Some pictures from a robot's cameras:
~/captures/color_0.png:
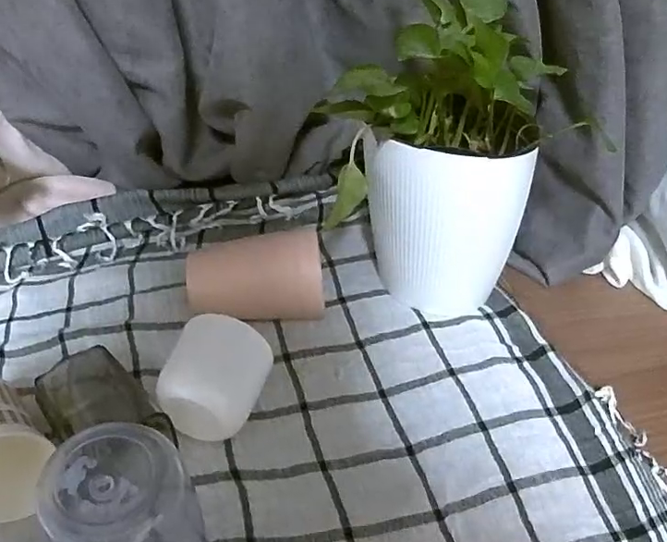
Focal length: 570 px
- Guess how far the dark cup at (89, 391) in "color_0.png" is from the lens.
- 34 centimeters.
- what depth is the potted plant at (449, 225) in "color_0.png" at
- 42 centimeters.
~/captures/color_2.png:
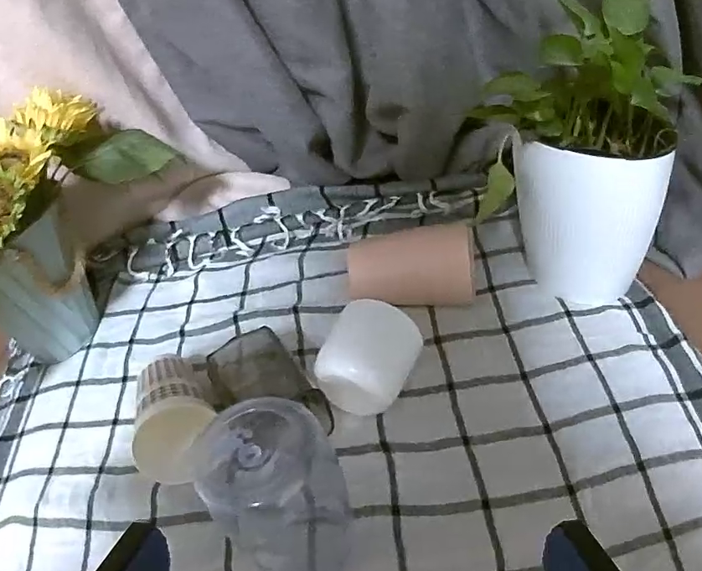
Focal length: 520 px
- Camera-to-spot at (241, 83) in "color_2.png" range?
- 48 centimeters.
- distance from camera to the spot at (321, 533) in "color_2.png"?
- 24 centimeters.
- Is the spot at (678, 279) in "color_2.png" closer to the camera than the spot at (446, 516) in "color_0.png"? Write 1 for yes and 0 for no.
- 0
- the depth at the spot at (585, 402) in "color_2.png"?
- 35 centimeters.
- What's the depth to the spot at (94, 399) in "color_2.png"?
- 44 centimeters.
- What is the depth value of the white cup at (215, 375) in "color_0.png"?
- 34 centimeters.
